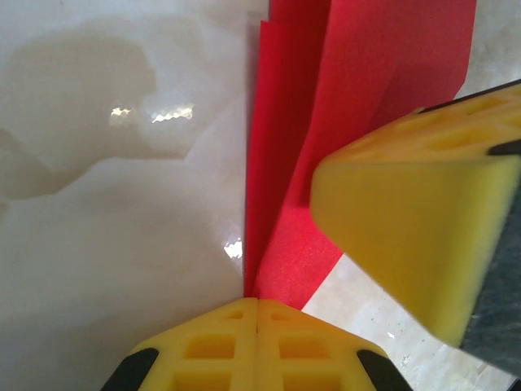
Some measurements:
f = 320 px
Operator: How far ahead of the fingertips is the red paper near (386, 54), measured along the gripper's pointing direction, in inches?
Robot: About 1.6 inches along the axis.
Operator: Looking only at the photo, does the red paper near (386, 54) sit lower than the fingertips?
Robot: No.
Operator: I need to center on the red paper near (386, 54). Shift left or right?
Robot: Hmm, right.
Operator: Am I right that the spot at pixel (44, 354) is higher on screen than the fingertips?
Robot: No.
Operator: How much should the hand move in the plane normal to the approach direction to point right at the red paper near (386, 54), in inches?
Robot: Move the gripper 1.6 inches to the right and 2.7 inches up.
